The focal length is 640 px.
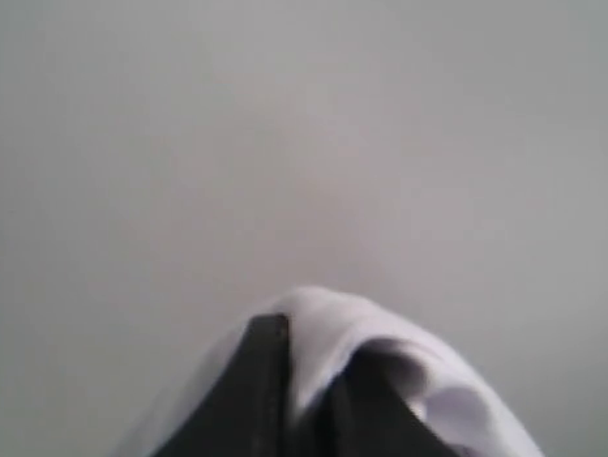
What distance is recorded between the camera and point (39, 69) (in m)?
0.381

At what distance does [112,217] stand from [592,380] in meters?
0.353

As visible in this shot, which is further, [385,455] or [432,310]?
[432,310]

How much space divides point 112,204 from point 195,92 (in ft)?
0.284

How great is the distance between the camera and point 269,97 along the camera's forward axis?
1.320 ft

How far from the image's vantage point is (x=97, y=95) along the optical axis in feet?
1.269

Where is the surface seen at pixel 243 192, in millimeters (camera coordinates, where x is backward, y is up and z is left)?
(-409, 23, 39)

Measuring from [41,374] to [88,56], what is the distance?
0.200 m

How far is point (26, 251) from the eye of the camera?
39.7 cm

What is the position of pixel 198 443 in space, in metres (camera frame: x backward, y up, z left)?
(-0.077, -0.025, 0.012)

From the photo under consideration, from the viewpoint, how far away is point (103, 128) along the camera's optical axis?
1.280 ft

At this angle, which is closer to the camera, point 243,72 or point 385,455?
point 385,455

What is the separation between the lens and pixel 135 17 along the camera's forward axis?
1.256 feet

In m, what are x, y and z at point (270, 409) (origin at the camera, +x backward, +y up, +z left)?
(-0.085, -0.023, 0.004)

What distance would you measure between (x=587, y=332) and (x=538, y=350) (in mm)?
38

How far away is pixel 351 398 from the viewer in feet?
0.285

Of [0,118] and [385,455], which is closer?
[385,455]

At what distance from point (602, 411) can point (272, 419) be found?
46.7 cm

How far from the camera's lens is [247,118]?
1.320 ft

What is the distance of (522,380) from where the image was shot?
0.466 m

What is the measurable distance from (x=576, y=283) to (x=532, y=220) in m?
0.057
